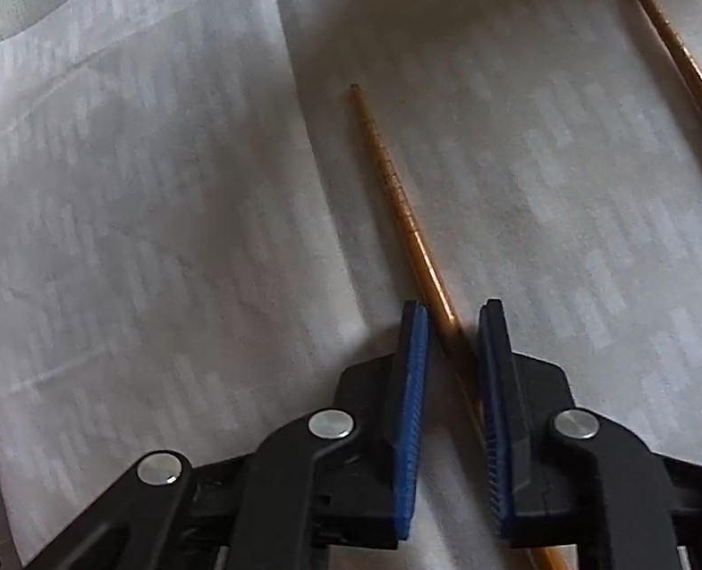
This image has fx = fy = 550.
i need the depth for the spot at <641, 354>
[A] 26.0 cm
[B] 2.5 cm
[C] 5.5 cm
[D] 12.0 cm
=> D
How much distance separates the camera from the tablecloth at pixel <143, 137>?
[A] 7.5 cm
[B] 15.5 cm
=> B
What's the distance from my viewpoint to the spot at <292, 348>?
[A] 7.8 cm
[B] 14.0 cm
=> B
